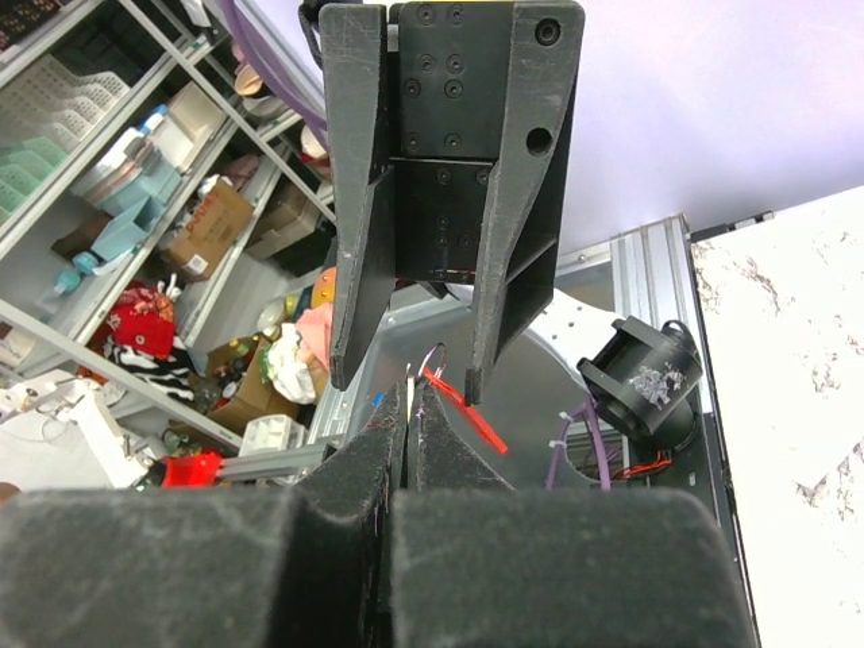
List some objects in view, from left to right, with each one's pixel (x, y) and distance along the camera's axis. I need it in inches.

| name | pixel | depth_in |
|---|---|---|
| green plastic basket | [11, 199] | 63.1 |
| green plastic basket | [46, 149] | 69.2 |
| white plastic basket | [50, 70] | 77.7 |
| metal shelving rack | [62, 336] | 62.8 |
| white plastic basket | [100, 96] | 80.5 |
| light blue plastic bin | [126, 231] | 72.6 |
| light blue plastic bin | [157, 180] | 77.2 |
| cardboard box | [196, 251] | 80.9 |
| cardboard box | [254, 398] | 78.1 |
| cardboard box | [272, 242] | 105.5 |
| cardboard box | [285, 207] | 98.5 |

